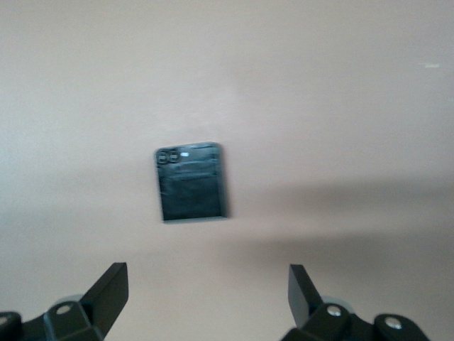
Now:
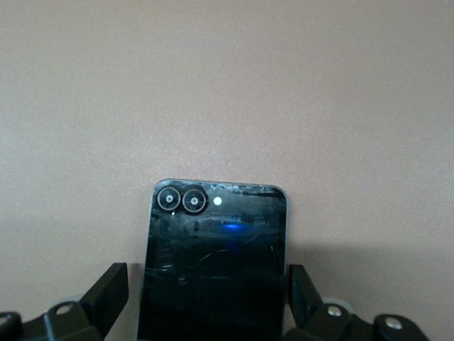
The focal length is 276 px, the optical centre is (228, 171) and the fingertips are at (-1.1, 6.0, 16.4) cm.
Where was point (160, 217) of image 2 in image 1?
[160, 166]
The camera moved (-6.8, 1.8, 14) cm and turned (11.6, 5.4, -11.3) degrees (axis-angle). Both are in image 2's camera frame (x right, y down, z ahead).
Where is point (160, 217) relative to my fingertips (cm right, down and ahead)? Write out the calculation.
In image 1: (160, 166)
Lens distortion: small
Corrected for the turn = (160, 166) rotated by (-11.6, -5.4, 11.3) degrees = (128, 206)
Parallax in x = 128 - 160 = -32 px
Pixels from centre = 128 - 228 = -100 px
Depth = (focal length × move right - pixels from centre × move ahead) / parallax = (276 × (-6.8) - (-100) × 14) / (-32) = (-1876.8 - (-1400)) / (-32) = -476.8 / (-32) = 14.9 cm
Right of the camera = (x - centre x) × depth / focal length = (160 - 228) × 14.9 / 276 = -3.7 cm
Down from the camera = (y - centre y) × depth / focal length = (217 - 171) × 14.9 / 276 = 2.5 cm
From the fingertips = (right, down, depth) - fingertips = (-3.7, 2.5, 14.9) - (-1.1, 6.0, 16.4) = (-2.6, -3.5, -1.5) cm
If I closed now, would that point be between the fingertips? no
